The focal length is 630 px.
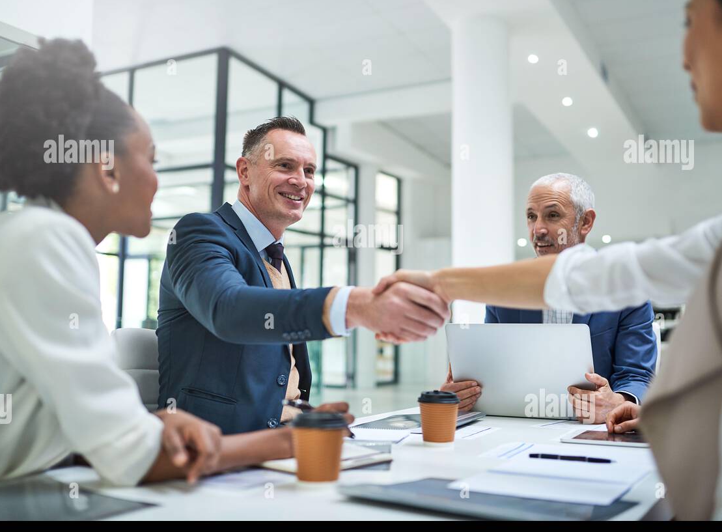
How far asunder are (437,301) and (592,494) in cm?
63

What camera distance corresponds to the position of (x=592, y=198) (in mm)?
2703

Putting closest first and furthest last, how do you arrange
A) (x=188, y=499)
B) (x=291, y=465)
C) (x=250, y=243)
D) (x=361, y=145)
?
1. (x=188, y=499)
2. (x=291, y=465)
3. (x=250, y=243)
4. (x=361, y=145)

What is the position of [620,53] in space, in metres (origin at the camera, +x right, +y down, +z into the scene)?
(2.94, -2.40, 7.07)

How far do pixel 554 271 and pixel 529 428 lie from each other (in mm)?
782

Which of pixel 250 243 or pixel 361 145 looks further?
pixel 361 145

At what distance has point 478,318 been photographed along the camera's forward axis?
5.31 metres

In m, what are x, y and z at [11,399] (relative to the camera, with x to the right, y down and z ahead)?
(-0.54, 0.21, 0.98)

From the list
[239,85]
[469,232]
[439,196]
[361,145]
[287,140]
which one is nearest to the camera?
[287,140]

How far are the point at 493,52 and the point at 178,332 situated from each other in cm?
443

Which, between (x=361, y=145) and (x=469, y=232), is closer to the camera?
(x=469, y=232)

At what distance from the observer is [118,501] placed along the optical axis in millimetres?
926

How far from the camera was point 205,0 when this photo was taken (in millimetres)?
6195

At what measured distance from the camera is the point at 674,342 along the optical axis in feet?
2.55

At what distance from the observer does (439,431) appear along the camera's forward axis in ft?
4.83

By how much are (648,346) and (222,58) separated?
6.49 meters

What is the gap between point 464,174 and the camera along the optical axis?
17.2ft

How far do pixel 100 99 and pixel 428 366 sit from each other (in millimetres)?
11274

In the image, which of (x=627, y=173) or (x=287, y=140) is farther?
(x=627, y=173)

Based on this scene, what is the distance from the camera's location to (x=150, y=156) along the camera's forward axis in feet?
4.09

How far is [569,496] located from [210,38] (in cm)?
713

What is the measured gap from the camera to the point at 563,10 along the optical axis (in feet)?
18.2

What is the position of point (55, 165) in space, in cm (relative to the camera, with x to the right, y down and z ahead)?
(-51, -17, 105)
